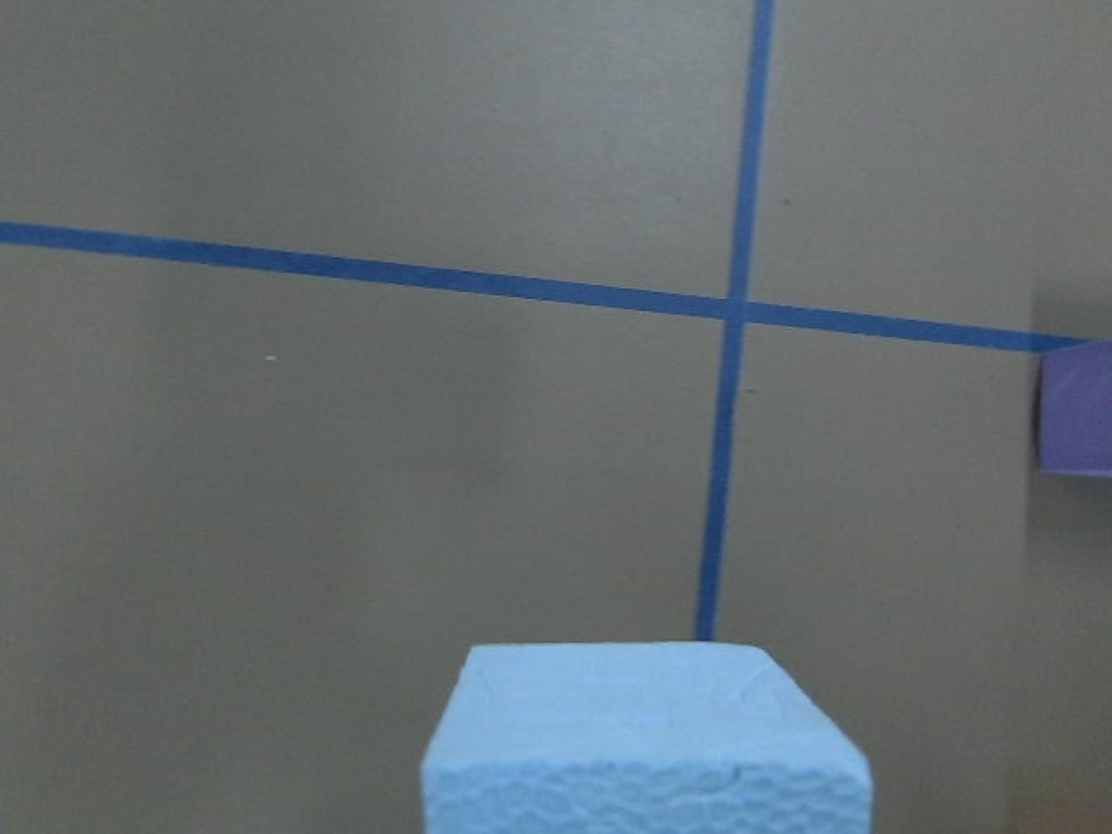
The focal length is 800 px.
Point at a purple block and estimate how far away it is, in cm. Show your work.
Location: (1074, 424)
Endpoints: (1075, 348), (1075, 473)
Apparent size = 473 - 348 = 125 px
True size ~ 6.4 cm
Depth = focal length * true size / apparent size = 800 * 6.4 / 125 = 41.0 cm
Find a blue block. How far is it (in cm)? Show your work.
Location: (577, 737)
Endpoints: (433, 738), (845, 738)
Apparent size = 845 - 433 = 412 px
True size ~ 5.9 cm
Depth = focal length * true size / apparent size = 800 * 5.9 / 412 = 11.5 cm
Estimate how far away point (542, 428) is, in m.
0.383
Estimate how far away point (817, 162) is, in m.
0.407
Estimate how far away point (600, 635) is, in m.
0.378
